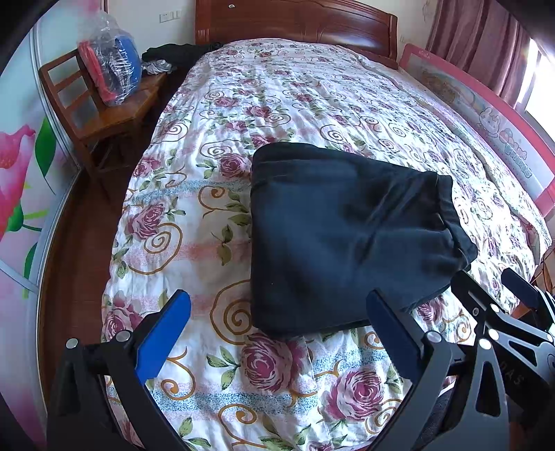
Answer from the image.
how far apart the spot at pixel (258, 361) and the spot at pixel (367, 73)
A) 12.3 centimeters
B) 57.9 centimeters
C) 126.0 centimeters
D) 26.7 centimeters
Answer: C
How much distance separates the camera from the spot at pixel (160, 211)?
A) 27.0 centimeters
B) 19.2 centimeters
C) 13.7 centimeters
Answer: A
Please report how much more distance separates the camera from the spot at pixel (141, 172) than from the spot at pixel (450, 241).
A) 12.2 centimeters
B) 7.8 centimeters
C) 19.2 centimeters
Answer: A
